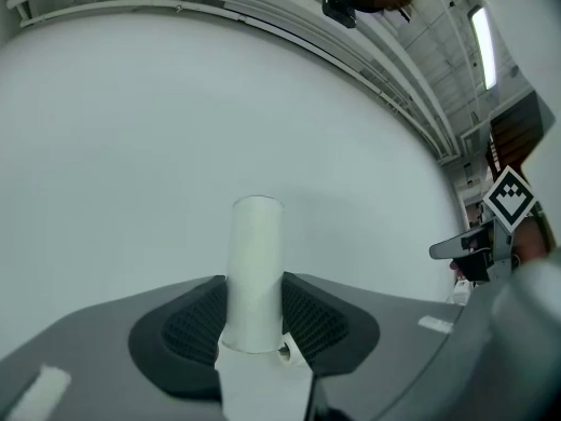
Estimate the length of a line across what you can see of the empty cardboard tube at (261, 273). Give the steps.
True size ≈ 4.0 cm
Opposite edges: (226, 273), (283, 274)
Size in pixels = √((283 − 226)² + (274 − 273)²) = 57 px
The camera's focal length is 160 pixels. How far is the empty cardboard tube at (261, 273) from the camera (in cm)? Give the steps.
Distance from the camera = focal length × true size / size in pixels = 160 × 4.0 / 57 = 11.2 cm
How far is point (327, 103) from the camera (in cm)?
73.9
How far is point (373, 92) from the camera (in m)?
1.242
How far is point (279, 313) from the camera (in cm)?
10.1
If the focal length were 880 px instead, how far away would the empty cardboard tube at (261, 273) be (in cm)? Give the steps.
Distance from the camera = focal length × true size / size in pixels = 880 × 4.0 / 57 = 61.8 cm
